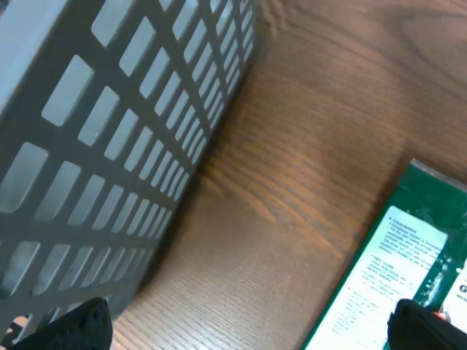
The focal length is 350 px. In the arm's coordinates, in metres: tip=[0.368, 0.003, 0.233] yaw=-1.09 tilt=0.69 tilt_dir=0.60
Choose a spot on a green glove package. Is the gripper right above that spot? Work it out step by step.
Green glove package: pixel (456, 254)
Going straight down, the gripper lands at: (270, 289)
Error right in the image ≈ 0.151 m
Error up in the image ≈ 0.031 m
Image right, in the arm's axes = (cos(yaw), sin(yaw)) = (cos(-1.09), sin(-1.09)) = (0.462, -0.887)
Image up, in the arm's axes = (-sin(yaw), cos(yaw)) = (0.887, 0.462)
Move = error right × image right + error up × image up = 0.151 × (0.462, -0.887) + 0.031 × (0.887, 0.462) = (0.097, -0.120) m
New position = tip + move = (0.368, 0.003) + (0.097, -0.120) = (0.465, -0.117) m
Length of the move = √(0.097² + (-0.120)²) = 0.154 m
Lined up (within 0.02 m)? 0.154 ≥ 0.02, so no
